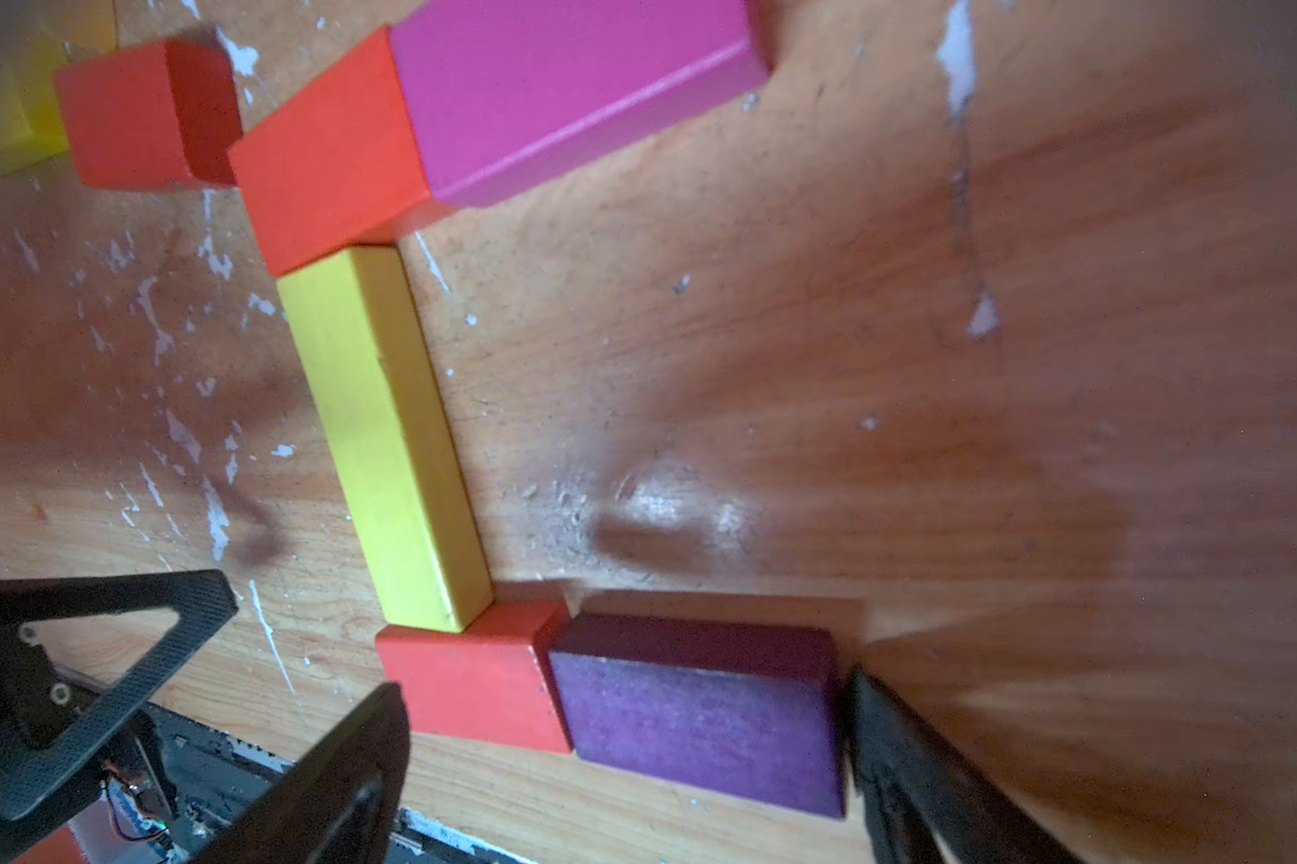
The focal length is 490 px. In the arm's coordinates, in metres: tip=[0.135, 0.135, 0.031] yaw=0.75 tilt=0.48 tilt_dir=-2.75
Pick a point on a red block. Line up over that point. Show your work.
Red block: pixel (474, 679)
Going straight down, the gripper lands at: (647, 681)
Gap right in the picture ≈ -0.046 m
Gap up in the picture ≈ -0.016 m
Picture right, in the arm's axes = (cos(yaw), sin(yaw)) = (cos(0.75), sin(0.75)) = (0.732, 0.682)
Picture up, in the arm's axes = (-sin(yaw), cos(yaw)) = (-0.682, 0.732)
Move = gap right × picture right + gap up × picture up = -0.046 × (0.732, 0.682) + (-0.016) × (-0.682, 0.732) = (-0.023, -0.043) m
Goal = tip + move = (0.135, 0.135) + (-0.023, -0.043) = (0.112, 0.092) m
Length of the move = √((-0.023)² + (-0.043)²) = 0.049 m
Lined up before moving (within 0.02 m)? 0.049 ≥ 0.02, so no
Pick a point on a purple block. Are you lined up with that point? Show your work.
Purple block: pixel (698, 703)
Going straight down, the gripper lands at: (647, 681)
Gap right in the picture ≈ 0.011 m
Gap up in the picture ≈ 0.000 m
Picture right, in the arm's axes = (cos(yaw), sin(yaw)) = (cos(0.75), sin(0.75)) = (0.732, 0.682)
Picture up, in the arm's axes = (-sin(yaw), cos(yaw)) = (-0.682, 0.732)
Move = gap right × picture right + gap up × picture up = 0.011 × (0.732, 0.682) + 0.000 × (-0.682, 0.732) = (0.008, 0.008) m
Goal = tip + move = (0.135, 0.135) + (0.008, 0.008) = (0.143, 0.143) m
Length of the move = √(0.008² + 0.008²) = 0.011 m
Lined up (within 0.02 m)? 0.011 < 0.02, so yes
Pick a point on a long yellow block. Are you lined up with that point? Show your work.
Long yellow block: pixel (347, 299)
Going straight down, the gripper lands at: (647, 681)
Gap right in the picture ≈ -0.075 m
Gap up in the picture ≈ 0.070 m
Picture right, in the arm's axes = (cos(yaw), sin(yaw)) = (cos(0.75), sin(0.75)) = (0.732, 0.682)
Picture up, in the arm's axes = (-sin(yaw), cos(yaw)) = (-0.682, 0.732)
Move = gap right × picture right + gap up × picture up = -0.075 × (0.732, 0.682) + 0.070 × (-0.682, 0.732) = (-0.103, 0.000) m
Goal = tip + move = (0.135, 0.135) + (-0.103, 0.000) = (0.032, 0.135) m
Length of the move = √((-0.103)² + 0.000²) = 0.103 m
Lined up (within 0.02 m)? 0.103 ≥ 0.02, so no
